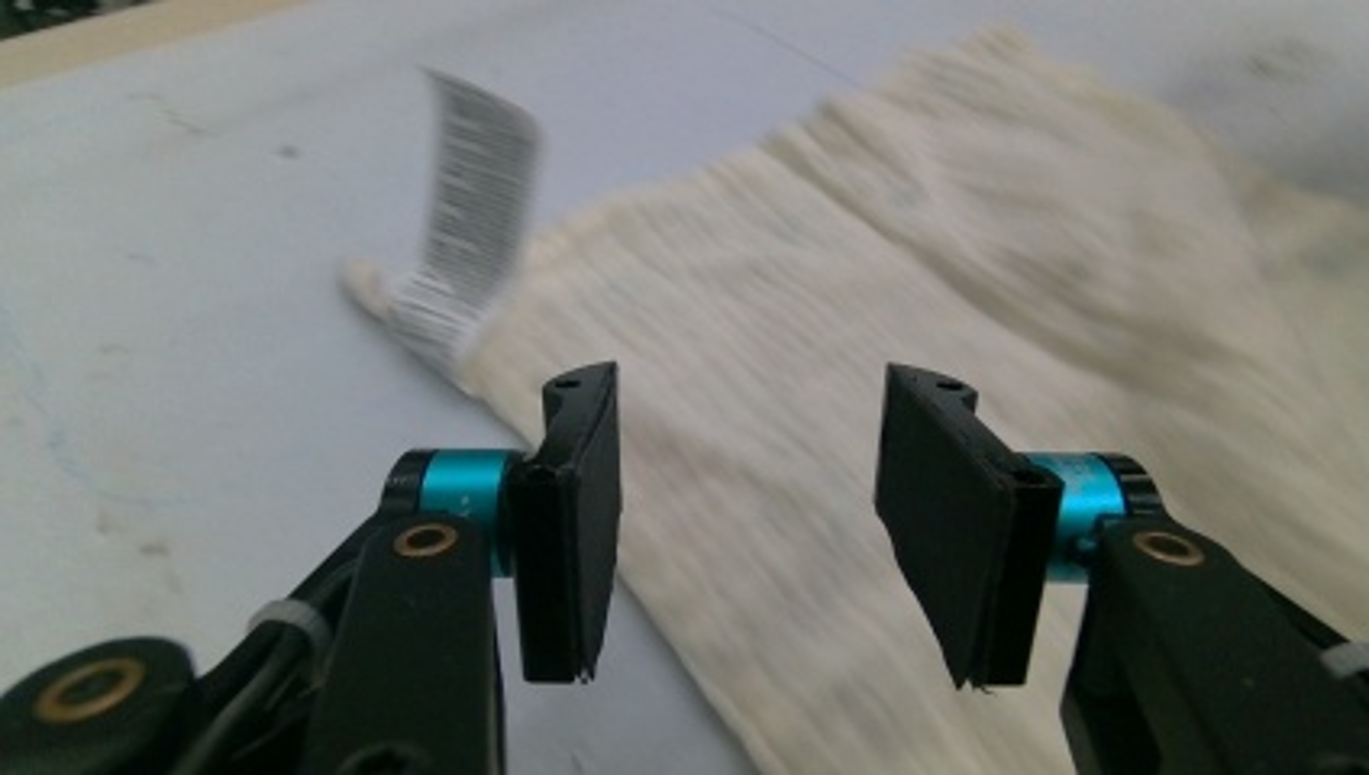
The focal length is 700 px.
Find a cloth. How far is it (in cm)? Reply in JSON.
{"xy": [905, 276], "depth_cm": 22.2}
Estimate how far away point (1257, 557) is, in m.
0.171
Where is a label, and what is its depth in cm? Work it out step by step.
Pixel: (466, 208)
Edge pixels: (437, 367), (490, 95)
Apparent size = sqrt((490 - 437)^2 + (367 - 95)^2) = 277 px
True size: about 7.2 cm
Depth = focal length * true size / apparent size = 700 * 7.2 / 277 = 18.2 cm
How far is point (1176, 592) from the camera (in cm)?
6.2
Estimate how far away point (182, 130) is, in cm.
24.3
